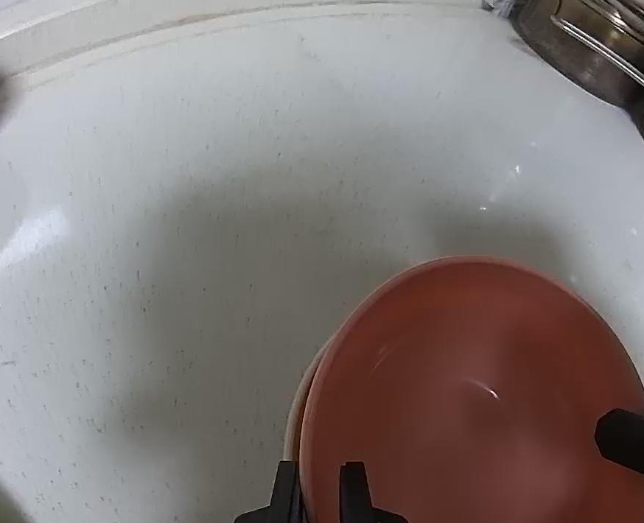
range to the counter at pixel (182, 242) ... 224 millimeters
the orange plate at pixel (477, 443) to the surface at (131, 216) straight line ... 200 millimeters
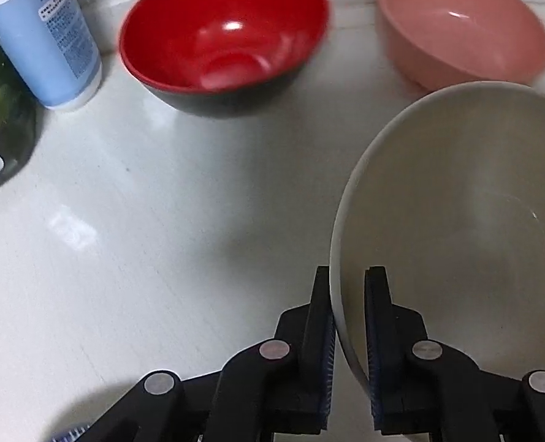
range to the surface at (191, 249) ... 205 millimeters
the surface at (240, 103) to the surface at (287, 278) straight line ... 93 millimeters
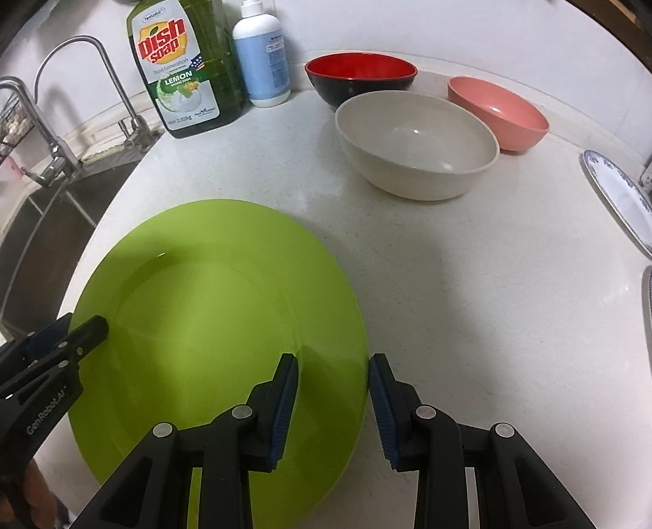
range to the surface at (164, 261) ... 167 millimeters
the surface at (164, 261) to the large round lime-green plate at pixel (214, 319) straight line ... 62 millimeters
